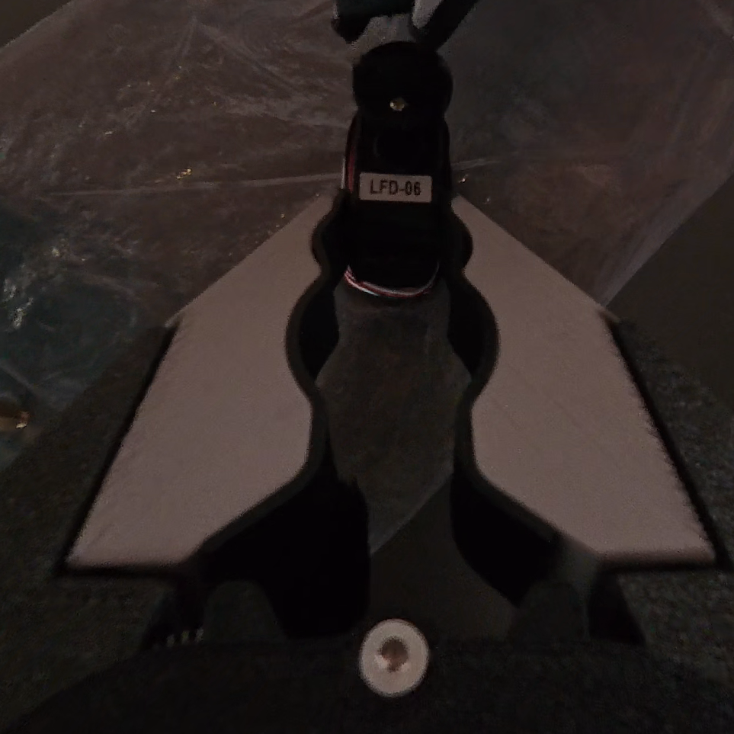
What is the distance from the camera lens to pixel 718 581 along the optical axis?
64 mm

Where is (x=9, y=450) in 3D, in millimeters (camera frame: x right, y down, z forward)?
(-84, 17, 158)

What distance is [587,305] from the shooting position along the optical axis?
9.6cm

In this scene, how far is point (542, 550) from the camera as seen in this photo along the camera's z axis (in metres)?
0.071

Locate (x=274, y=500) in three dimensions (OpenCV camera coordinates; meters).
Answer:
(-0.010, 0.013, 0.073)

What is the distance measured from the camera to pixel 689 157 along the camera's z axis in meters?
0.164

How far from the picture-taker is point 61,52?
173mm

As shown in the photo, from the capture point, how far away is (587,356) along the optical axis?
0.289ft

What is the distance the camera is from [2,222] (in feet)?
0.543

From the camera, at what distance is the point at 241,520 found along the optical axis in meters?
0.071

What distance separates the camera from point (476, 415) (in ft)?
0.265

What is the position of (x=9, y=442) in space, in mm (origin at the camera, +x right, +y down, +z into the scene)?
(-85, 15, 159)
